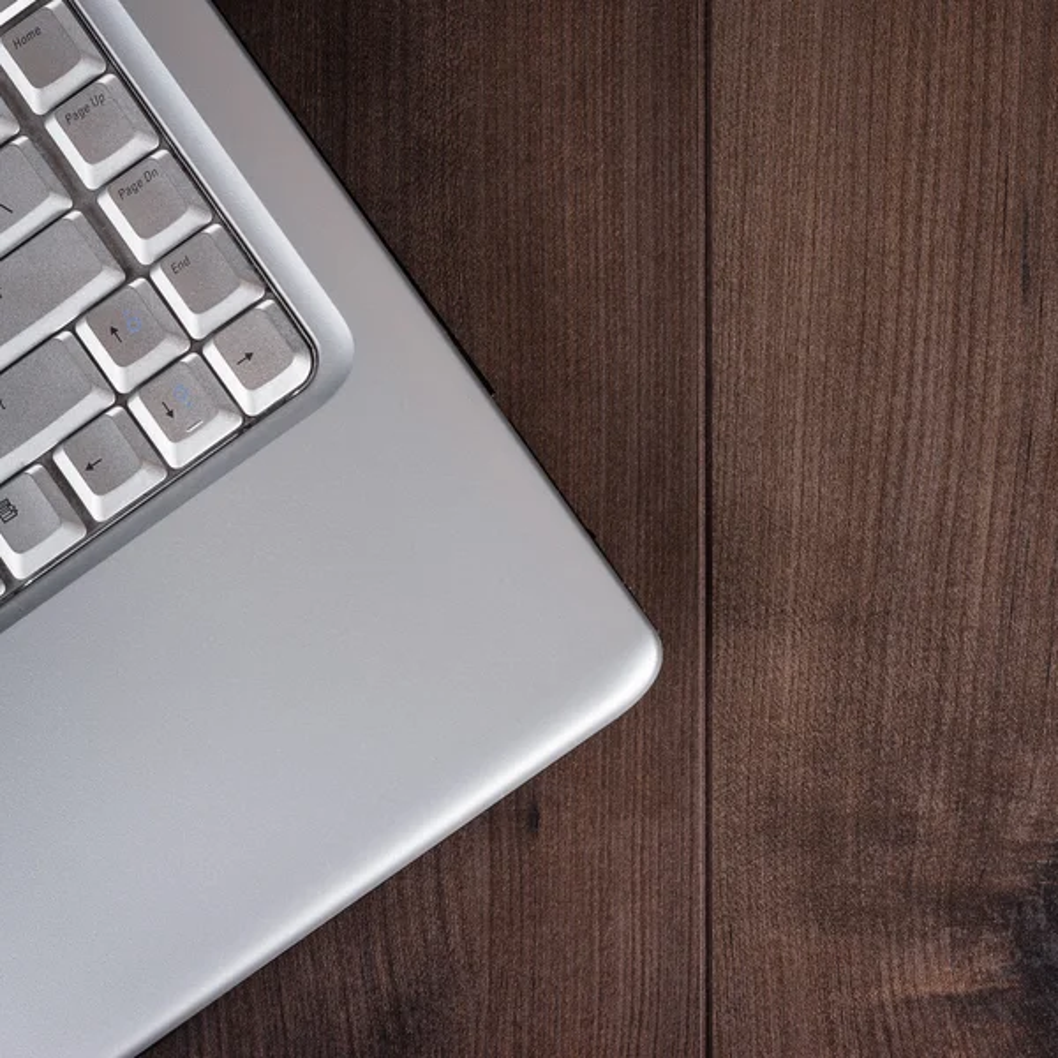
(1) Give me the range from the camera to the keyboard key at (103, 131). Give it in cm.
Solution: 38.0
